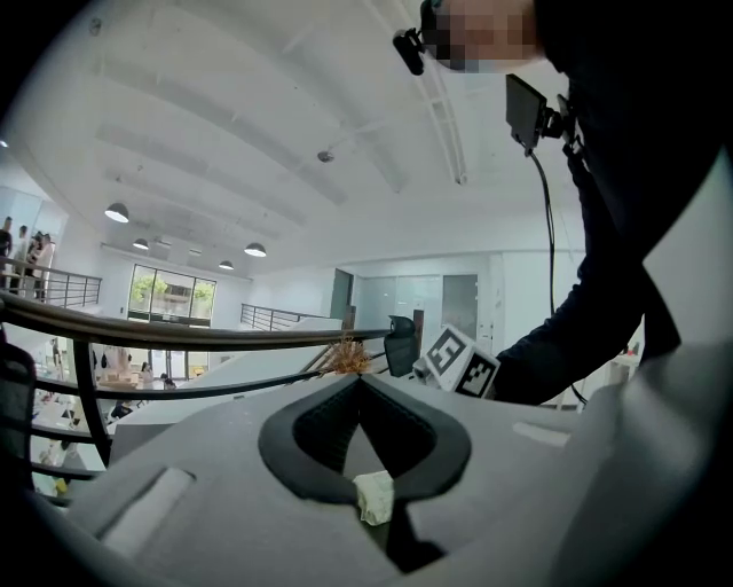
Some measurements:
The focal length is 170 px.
(1) How far does point <296, 341> lie from the point of view of this shot in m? Number only.
Solution: 0.80
(2) How far away does point <357, 165> sit from the point where this was shot in m? Number only.
Solution: 2.60
(3) How far is point <357, 165> to point <458, 269> in m? Number only.
Solution: 3.30
(4) depth from camera for point <490, 242>
(Unit: m) Number only.
Solution: 2.14
